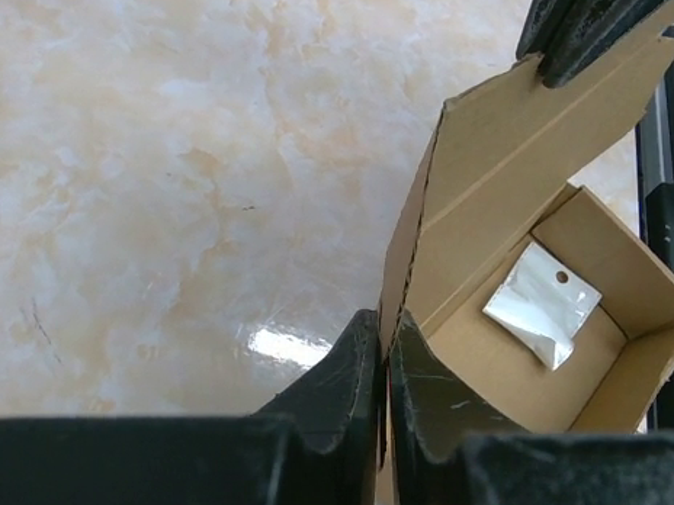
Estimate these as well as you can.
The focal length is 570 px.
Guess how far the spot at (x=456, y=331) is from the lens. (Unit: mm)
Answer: about 300 mm
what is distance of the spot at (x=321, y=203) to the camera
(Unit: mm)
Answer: about 318 mm
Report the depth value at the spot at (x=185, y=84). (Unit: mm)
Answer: about 333 mm
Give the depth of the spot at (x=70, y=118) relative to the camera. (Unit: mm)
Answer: about 306 mm
